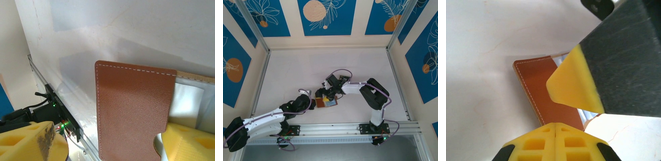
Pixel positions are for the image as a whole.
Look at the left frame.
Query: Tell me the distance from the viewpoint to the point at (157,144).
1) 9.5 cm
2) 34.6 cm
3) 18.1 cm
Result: 1
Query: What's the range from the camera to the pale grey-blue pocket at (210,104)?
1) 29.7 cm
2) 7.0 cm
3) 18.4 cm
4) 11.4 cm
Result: 2
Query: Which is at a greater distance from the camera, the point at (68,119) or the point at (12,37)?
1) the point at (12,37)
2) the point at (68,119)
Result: 1
